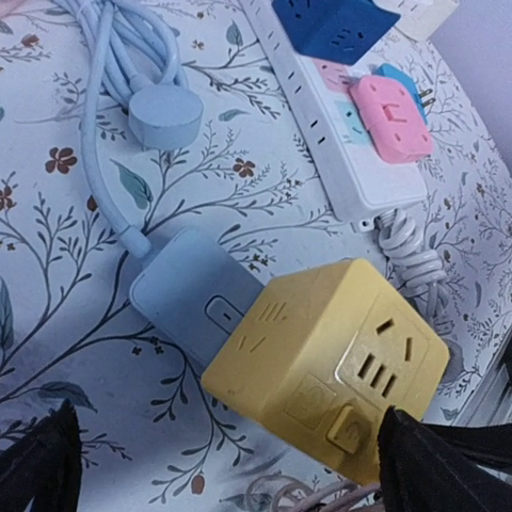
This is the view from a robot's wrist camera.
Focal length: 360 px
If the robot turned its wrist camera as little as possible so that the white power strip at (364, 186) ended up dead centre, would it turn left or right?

right

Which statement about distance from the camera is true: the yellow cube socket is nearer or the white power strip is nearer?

the yellow cube socket is nearer

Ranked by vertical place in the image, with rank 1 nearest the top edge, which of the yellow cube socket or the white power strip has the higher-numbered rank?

the yellow cube socket

